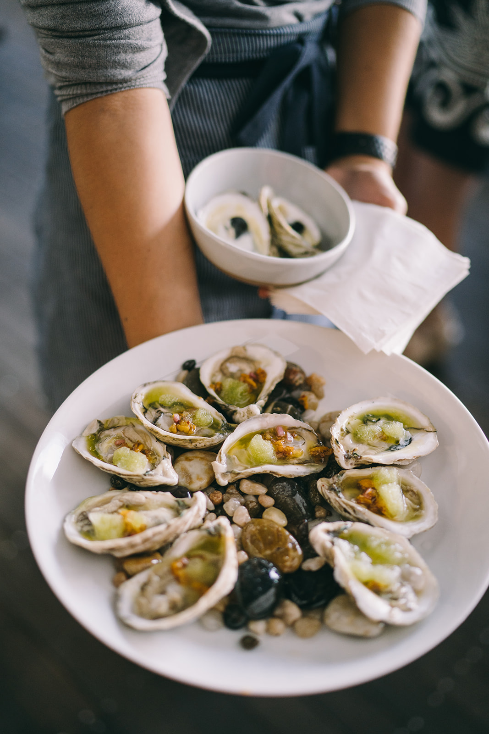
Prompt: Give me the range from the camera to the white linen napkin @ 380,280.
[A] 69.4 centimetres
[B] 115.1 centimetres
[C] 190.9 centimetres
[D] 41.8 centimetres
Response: [D]

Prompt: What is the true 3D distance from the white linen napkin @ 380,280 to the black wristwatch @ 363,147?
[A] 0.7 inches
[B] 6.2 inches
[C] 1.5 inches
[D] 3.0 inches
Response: [B]

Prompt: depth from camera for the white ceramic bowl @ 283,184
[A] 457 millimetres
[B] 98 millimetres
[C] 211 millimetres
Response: [A]

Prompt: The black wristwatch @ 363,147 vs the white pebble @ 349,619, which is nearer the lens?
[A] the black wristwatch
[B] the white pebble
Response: [B]

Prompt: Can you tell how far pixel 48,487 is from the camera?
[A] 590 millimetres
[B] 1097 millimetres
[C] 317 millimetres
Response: [C]

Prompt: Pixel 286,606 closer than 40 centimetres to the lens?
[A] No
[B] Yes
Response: [B]

